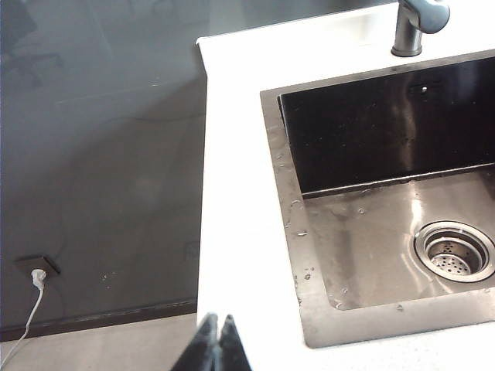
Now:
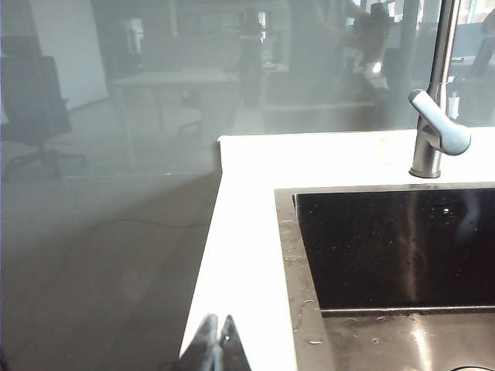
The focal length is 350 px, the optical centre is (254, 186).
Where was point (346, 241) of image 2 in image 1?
[332, 131]
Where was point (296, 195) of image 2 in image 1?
[281, 96]
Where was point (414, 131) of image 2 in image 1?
[396, 4]
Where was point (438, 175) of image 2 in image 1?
[420, 52]
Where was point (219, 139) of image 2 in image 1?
[198, 41]
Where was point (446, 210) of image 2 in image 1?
[424, 88]
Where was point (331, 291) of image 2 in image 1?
[320, 176]
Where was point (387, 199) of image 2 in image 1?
[368, 87]
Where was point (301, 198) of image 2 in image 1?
[286, 98]
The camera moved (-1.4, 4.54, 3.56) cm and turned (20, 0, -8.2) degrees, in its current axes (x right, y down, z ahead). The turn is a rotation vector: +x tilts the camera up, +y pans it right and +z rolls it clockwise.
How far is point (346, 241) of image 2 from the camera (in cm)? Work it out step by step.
Match in image 1: (332, 131)
Lens distortion: small
Corrected for the turn = (332, 131) rotated by (-20, 0, 8.2) degrees = (331, 266)
Parallax in y = 266 − 241 = 25 px
Pixels from centre = 266 − 186 = 80 px
Depth = (focal length × move down − pixels from centre × move ahead) ÷ parallax = (350 × 4.54 − 80 × 3.56) ÷ 25 = (1589 − 284.8) ÷ 25 = 1304.2 ÷ 25 = 52.2 cm
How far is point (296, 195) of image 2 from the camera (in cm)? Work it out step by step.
Match in image 1: (281, 96)
Lens distortion: small
Corrected for the turn = (281, 96) rotated by (-20, 0, 8.2) degrees = (284, 224)
Parallax in y = 224 − 195 = 29 px
Pixels from centre = 224 − 186 = 38 px
Depth = (focal length × move down − pixels from centre × move ahead) ÷ parallax = (350 × 4.54 − 38 × 3.56) ÷ 29 = (1589 − 135.28) ÷ 29 = 1453.72 ÷ 29 = 50.1 cm
